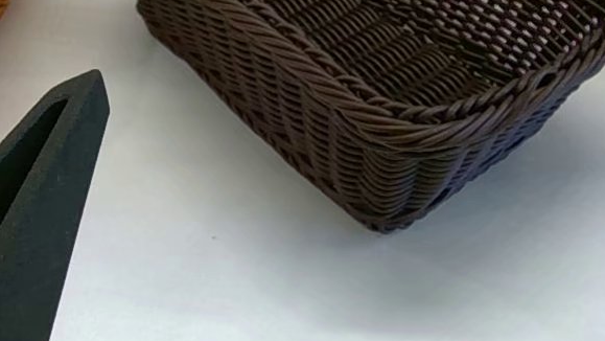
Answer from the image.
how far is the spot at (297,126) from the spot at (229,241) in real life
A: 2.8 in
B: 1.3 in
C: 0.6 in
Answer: A
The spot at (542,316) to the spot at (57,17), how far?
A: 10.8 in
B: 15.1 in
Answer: B
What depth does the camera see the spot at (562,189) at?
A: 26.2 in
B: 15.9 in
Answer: B
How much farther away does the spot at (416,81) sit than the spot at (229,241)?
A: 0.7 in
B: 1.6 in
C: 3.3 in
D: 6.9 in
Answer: C
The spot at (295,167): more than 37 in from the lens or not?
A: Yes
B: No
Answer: B
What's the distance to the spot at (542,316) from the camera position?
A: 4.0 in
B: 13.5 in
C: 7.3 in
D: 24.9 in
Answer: B
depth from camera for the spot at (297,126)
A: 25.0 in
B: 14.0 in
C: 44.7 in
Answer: B
